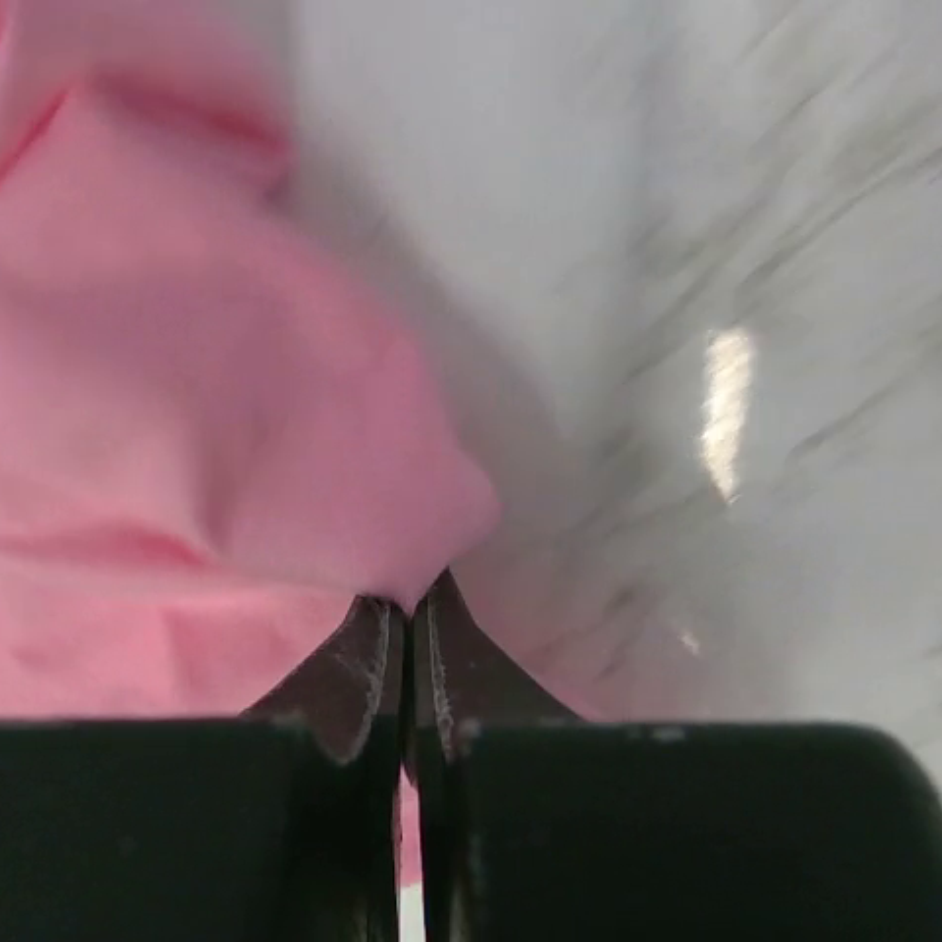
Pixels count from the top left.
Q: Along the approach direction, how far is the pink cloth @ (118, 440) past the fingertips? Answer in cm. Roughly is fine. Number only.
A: 2
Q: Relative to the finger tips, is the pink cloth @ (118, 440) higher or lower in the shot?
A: higher
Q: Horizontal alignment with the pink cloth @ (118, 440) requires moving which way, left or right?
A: left
